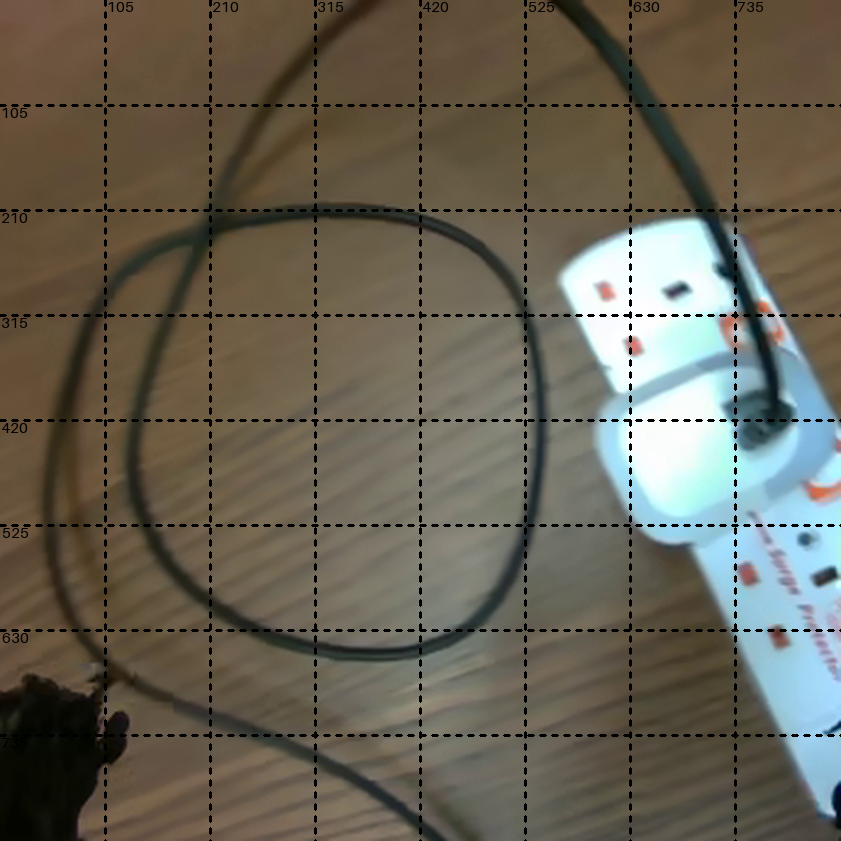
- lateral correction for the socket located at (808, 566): Right
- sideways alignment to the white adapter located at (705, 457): 6.7 cm to the right
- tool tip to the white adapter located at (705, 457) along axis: 14.2 cm
